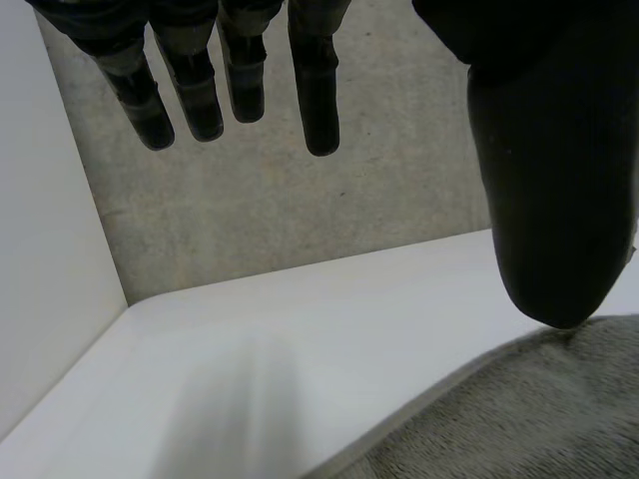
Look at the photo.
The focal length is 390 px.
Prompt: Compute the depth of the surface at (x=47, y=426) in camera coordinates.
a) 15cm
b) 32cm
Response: b

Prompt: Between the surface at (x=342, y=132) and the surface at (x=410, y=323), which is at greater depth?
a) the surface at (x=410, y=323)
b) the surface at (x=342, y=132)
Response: b

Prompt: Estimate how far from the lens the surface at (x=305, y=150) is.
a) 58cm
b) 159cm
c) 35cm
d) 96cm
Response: a

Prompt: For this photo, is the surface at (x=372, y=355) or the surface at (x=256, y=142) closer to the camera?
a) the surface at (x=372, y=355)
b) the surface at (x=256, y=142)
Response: a

